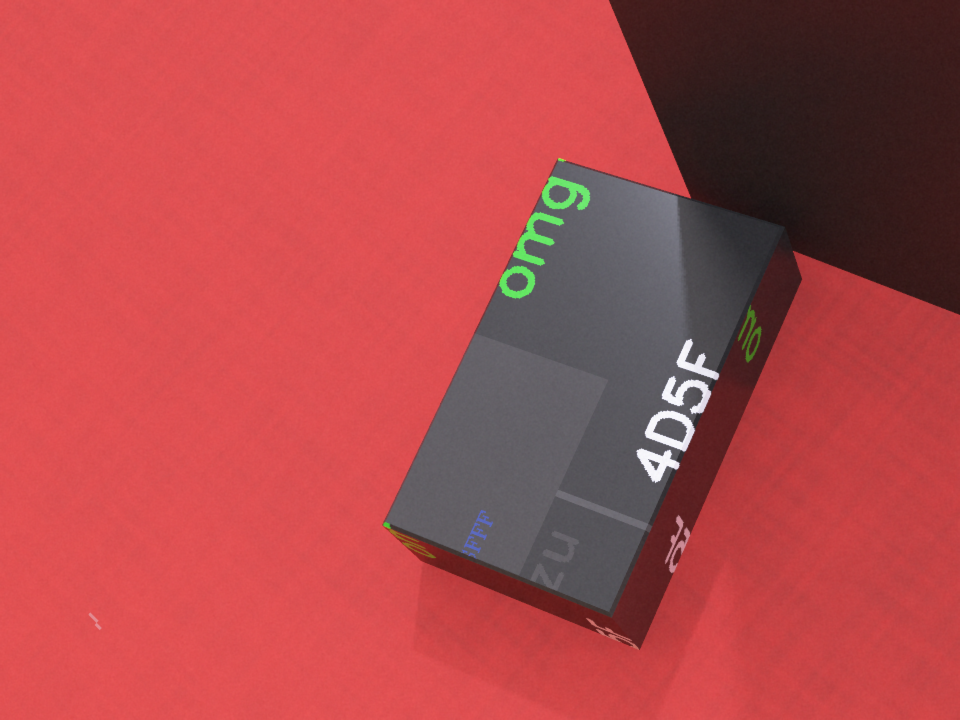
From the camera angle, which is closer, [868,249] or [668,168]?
[868,249]

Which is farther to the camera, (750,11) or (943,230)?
(943,230)

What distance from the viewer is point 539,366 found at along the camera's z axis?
44.2 centimetres

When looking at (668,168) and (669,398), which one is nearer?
(669,398)

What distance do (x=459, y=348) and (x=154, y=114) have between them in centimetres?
11.6

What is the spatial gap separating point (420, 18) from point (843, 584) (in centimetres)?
19.0

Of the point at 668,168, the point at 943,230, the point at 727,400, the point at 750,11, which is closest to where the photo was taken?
the point at 750,11

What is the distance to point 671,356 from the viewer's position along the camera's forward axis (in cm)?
43.4

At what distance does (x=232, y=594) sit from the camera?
476mm

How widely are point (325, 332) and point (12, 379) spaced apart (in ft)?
0.283

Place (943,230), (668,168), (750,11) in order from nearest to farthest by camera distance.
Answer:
(750,11), (943,230), (668,168)

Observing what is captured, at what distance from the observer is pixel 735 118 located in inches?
16.28

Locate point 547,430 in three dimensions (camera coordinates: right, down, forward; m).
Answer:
(0.015, 0.015, 0.435)

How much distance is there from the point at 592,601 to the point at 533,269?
7.9 cm

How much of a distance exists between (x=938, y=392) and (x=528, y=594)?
0.103 m

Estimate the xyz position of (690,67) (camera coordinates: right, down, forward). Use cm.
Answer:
(4.3, -5.9, 40.1)

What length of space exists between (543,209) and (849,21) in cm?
12.2

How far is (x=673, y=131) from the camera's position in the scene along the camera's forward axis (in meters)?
0.438

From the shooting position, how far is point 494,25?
1.690 ft

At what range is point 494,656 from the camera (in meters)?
0.452

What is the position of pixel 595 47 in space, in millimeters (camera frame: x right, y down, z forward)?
(29, -79, 504)

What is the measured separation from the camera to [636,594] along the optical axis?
427 millimetres

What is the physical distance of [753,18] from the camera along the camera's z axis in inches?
14.43
